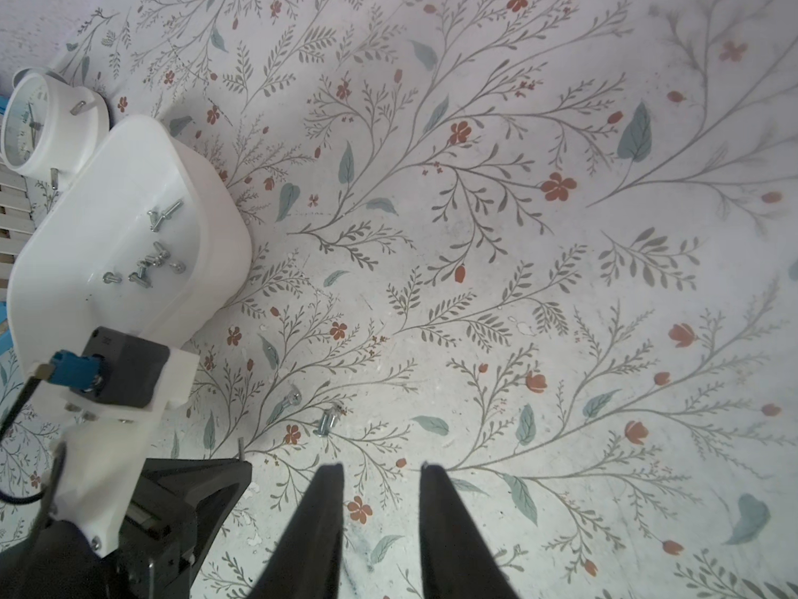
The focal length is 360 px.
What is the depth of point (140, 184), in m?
0.346
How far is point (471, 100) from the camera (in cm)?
25.5
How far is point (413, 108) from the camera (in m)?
0.271
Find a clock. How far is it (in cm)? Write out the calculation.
Pixel: (54, 127)
Edge pixels: (38, 178), (67, 84)
Apparent size = sqrt((67 - 38)^2 + (178 - 84)^2) = 98 px
Actual size: about 9.7 cm
Depth = focal length * actual size / apparent size = 360 * 9.7 / 98 = 35.6 cm
